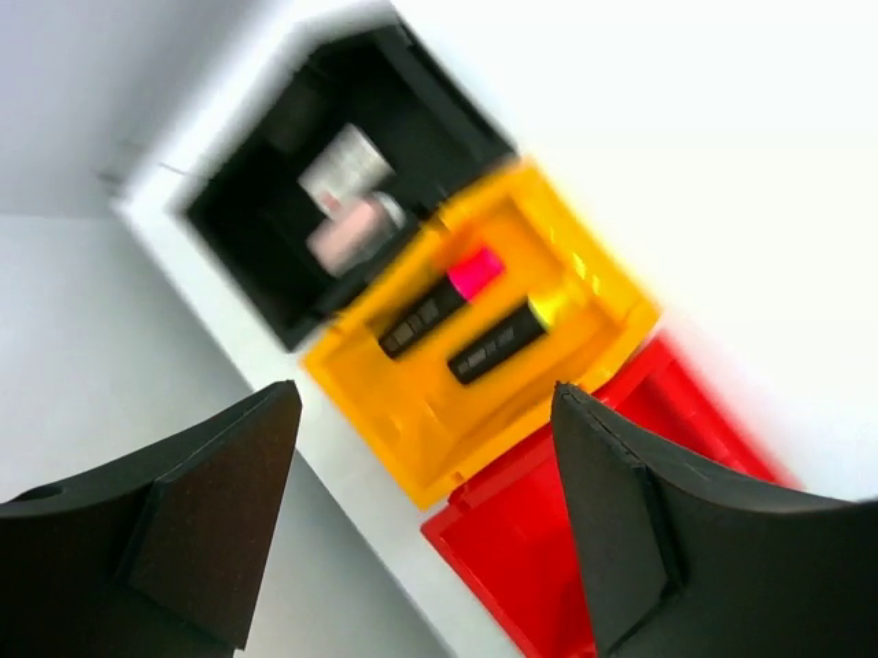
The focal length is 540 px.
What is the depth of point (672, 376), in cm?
30.2
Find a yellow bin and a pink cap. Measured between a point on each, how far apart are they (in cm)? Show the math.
Yellow bin: at (434, 428), depth ≈ 37.9 cm
Pink cap: at (471, 274), depth ≈ 34.9 cm
Difference in the image plane ≈ 10.8 cm
Depth difference = 37.9 - 34.9 = 3.0 cm
Straight-line distance = sqrt(difference in the image plane^2 + depth difference^2) = sqrt(10.8^2 + 3.0^2) = 11.2 cm
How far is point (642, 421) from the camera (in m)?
0.35
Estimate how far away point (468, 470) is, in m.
0.31
